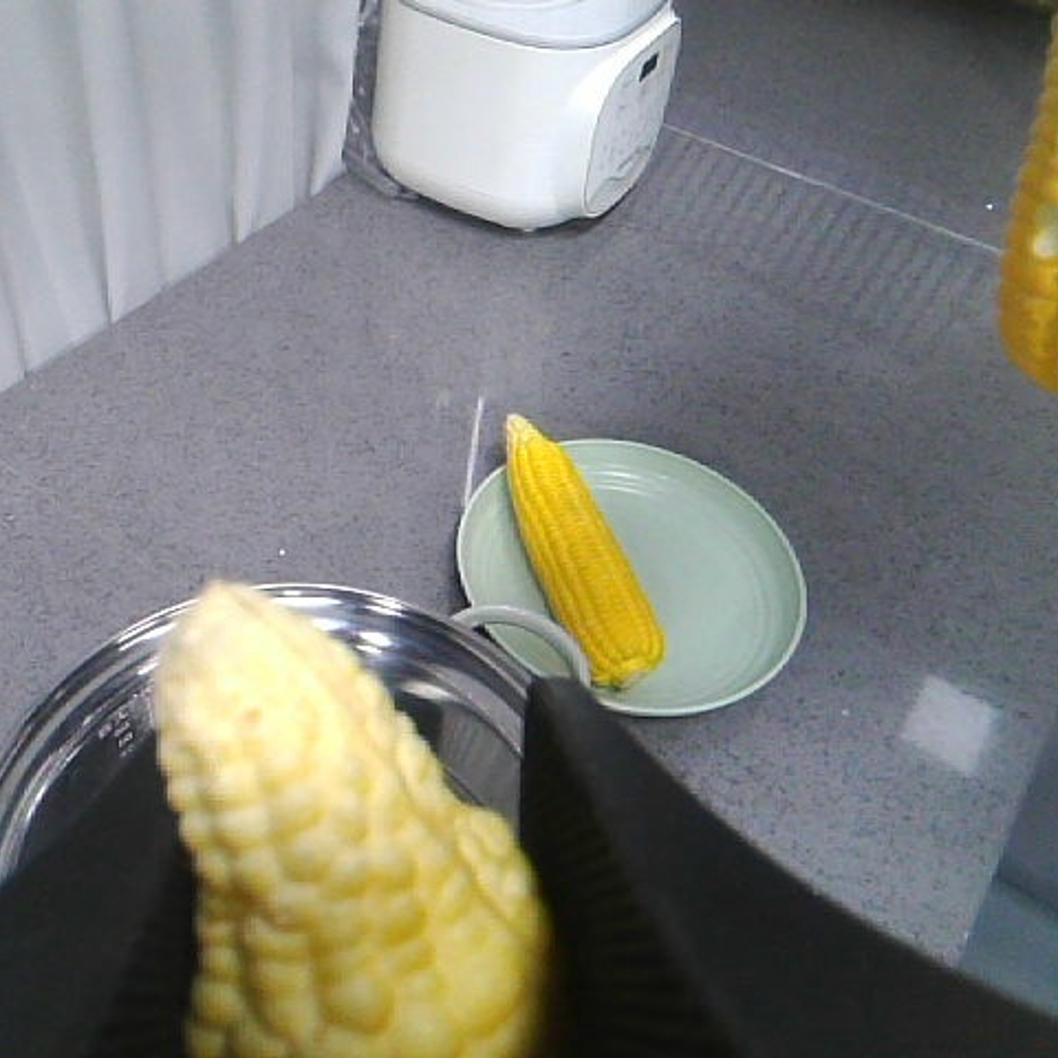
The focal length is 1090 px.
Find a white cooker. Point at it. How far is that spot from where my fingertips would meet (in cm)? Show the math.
Where the fingertips would meet: pixel (379, 752), depth ~ 12.0 cm
White cooker: pixel (523, 100), depth ~ 78.8 cm
Ahead = object depth - fingertip depth = 78.8 - 12.0 = 66.8 cm
Right of the fingertips ~ 10.5 cm
Down from the fingertips ~ -30.4 cm
Straight-line distance = sqrt(ahead**2 + right**2 + down**2) = sqrt(66.8**2 + 10.5**2 + (-30.4)**2) = 74.1 cm
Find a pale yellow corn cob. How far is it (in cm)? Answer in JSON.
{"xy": [338, 838], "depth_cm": 8.9}
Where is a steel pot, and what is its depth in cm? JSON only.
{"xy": [27, 772], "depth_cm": 41.1}
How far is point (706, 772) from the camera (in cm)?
57.2
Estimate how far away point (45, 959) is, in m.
0.068
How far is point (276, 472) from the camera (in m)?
0.698
